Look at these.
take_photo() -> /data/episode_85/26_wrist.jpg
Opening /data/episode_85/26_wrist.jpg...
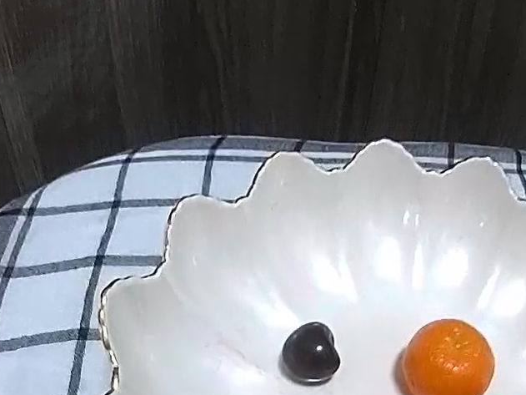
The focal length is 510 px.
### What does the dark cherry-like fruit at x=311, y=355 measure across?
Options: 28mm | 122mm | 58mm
28mm

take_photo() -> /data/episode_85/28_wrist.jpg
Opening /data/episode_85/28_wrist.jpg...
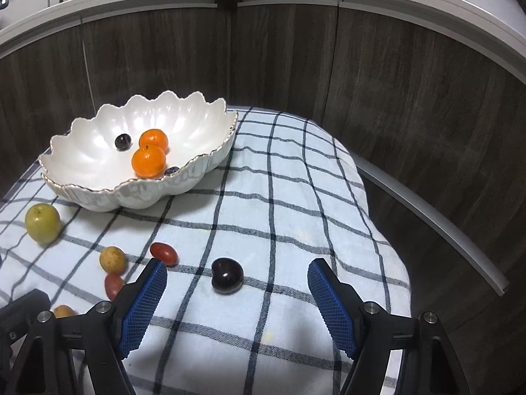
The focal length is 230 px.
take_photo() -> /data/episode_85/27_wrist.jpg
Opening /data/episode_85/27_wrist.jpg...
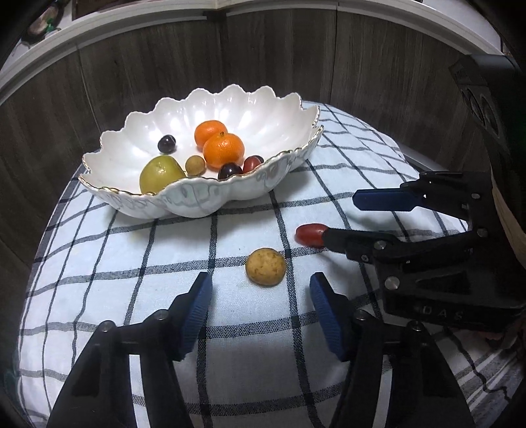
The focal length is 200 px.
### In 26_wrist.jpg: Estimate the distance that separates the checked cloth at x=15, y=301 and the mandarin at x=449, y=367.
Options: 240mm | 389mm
240mm

